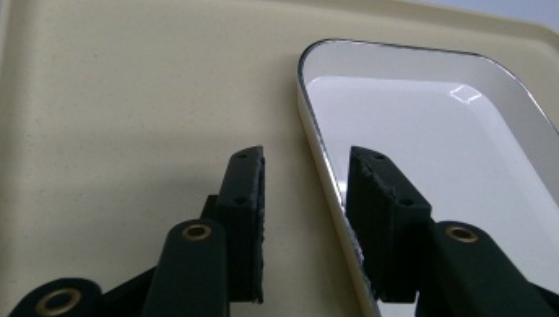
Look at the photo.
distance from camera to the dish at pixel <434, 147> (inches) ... 7.4
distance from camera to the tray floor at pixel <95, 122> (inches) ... 5.2
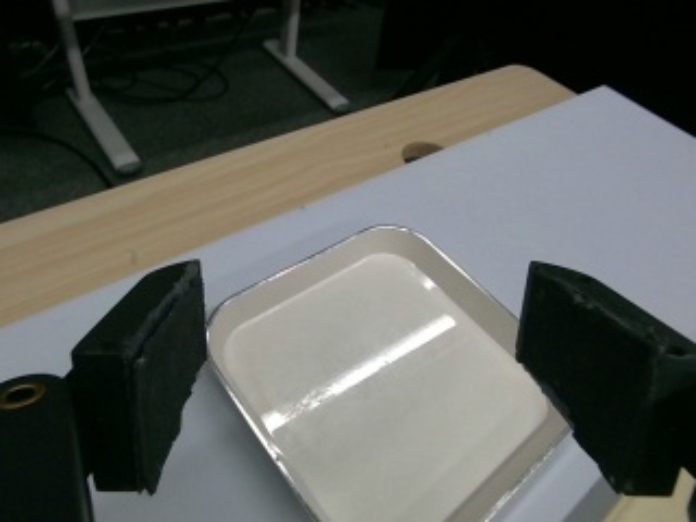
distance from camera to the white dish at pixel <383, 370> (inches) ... 10.1
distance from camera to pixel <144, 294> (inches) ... 3.1
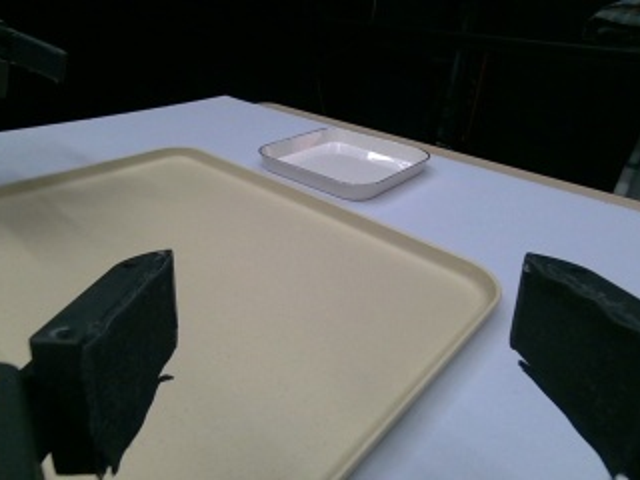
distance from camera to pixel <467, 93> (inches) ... 64.1
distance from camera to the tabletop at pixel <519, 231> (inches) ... 14.9
